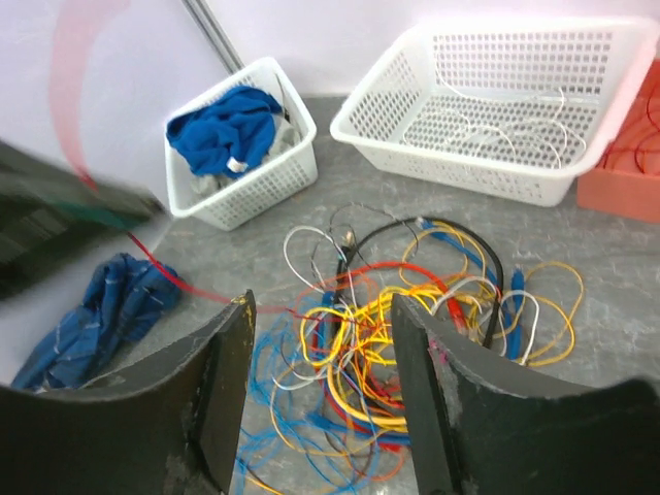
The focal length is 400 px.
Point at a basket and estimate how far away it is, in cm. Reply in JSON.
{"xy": [498, 107], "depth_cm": 61.7}
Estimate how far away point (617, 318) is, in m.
0.401
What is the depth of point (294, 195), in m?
0.700
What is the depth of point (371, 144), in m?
0.533
